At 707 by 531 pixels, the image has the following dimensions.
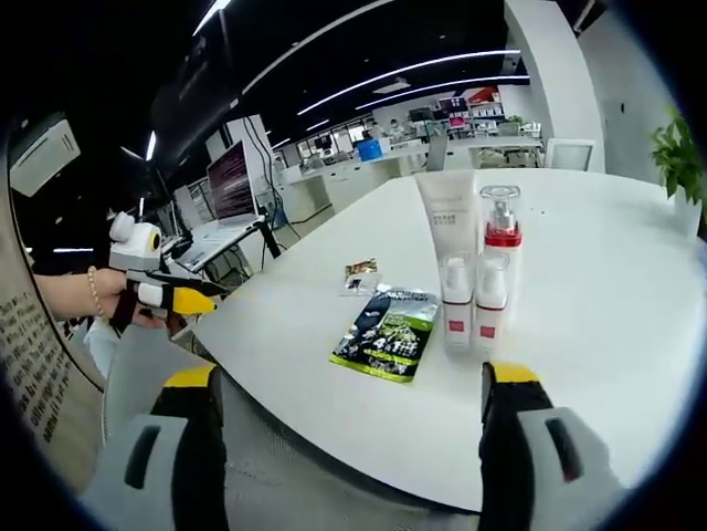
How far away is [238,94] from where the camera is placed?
1.184 feet

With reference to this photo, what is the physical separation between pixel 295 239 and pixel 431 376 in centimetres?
298.0

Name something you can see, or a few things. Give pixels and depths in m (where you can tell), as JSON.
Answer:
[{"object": "red band", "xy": [503, 239]}, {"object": "dark green pouch", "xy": [388, 332], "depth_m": 0.292}, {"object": "tall white tube", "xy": [447, 217], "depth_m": 0.205}, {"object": "white table", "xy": [619, 277]}]

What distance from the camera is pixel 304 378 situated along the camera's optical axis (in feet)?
0.88

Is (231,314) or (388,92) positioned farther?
(388,92)

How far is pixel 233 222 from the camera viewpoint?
0.70 metres

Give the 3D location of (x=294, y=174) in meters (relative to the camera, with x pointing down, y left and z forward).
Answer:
(-1.435, 0.900, 3.422)

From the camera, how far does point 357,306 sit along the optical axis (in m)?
0.36

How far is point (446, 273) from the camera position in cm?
19.0

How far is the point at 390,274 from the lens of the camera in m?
0.41

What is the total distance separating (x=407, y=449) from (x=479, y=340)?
12.5cm

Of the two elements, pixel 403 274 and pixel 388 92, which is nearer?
pixel 403 274

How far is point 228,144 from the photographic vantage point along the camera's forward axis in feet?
2.05

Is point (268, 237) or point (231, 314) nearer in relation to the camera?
point (231, 314)

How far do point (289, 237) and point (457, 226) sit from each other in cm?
321.3

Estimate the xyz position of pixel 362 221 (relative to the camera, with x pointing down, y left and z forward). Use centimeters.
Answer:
(-13.3, -3.7, 71.1)

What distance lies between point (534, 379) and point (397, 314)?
0.25 metres

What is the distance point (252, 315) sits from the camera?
43.9 centimetres
